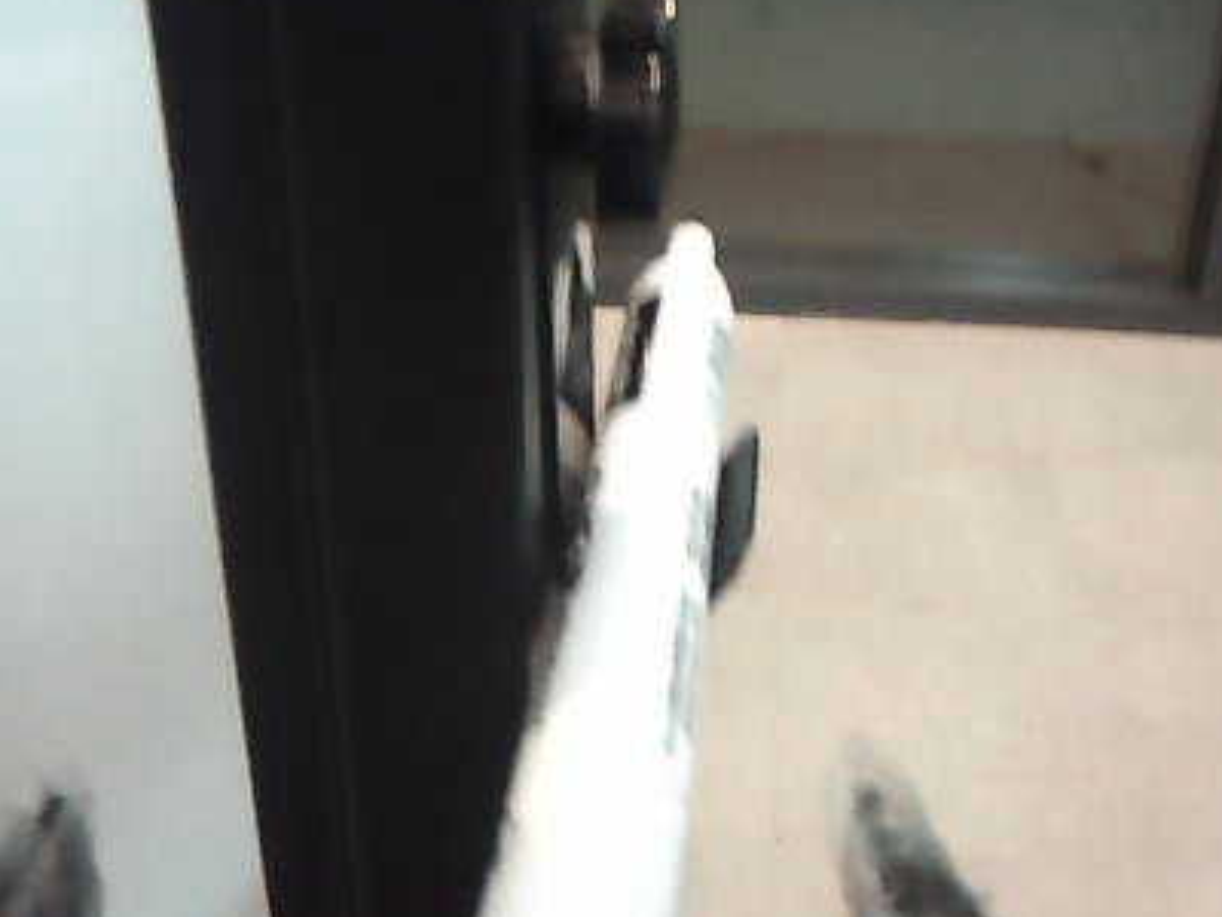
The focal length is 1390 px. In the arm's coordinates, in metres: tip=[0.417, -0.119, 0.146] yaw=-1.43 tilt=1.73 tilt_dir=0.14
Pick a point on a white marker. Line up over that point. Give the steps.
White marker: at (658, 337)
Spot straight below the gripper: (470, 906)
Error right in the image: about 0.014 m
Error up in the image: about 0.081 m
Image right, in the arm's axes = (cos(yaw), sin(yaw)) = (cos(-1.43), sin(-1.43)) = (0.140, -0.990)
Image up, in the arm's axes = (-sin(yaw), cos(yaw)) = (0.990, 0.140)
Move = error right * image right + error up * image up = 0.014 * (0.140, -0.990) + 0.081 * (0.990, 0.140) = (0.082, -0.003) m
Goal = tip + move = (0.417, -0.119) + (0.082, -0.003) = (0.499, -0.122) m
Length of the move = sqrt(0.082^2 + (-0.003)^2) = 0.082 m
Lined up before moving (within 0.02 m)? 0.082 >= 0.02, so no
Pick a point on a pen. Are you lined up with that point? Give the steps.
Pen: at (627, 677)
Spot straight below the gripper: (470, 906)
Error right in the image: about 0.011 m
Error up in the image: about 0.023 m
Image right, in the arm's axes = (cos(yaw), sin(yaw)) = (cos(-1.43), sin(-1.43)) = (0.140, -0.990)
Image up, in the arm's axes = (-sin(yaw), cos(yaw)) = (0.990, 0.140)
Move = error right * image right + error up * image up = 0.011 * (0.140, -0.990) + 0.023 * (0.990, 0.140) = (0.024, -0.008) m
Goal = tip + move = (0.417, -0.119) + (0.024, -0.008) = (0.441, -0.127) m
Length of the move = sqrt(0.024^2 + (-0.008)^2) = 0.025 m
Lined up (within 0.02 m)? 0.025 >= 0.02, so no
